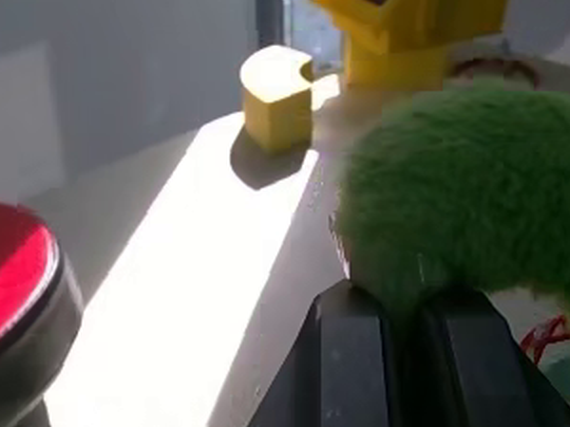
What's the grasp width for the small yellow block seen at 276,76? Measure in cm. 5.3 cm
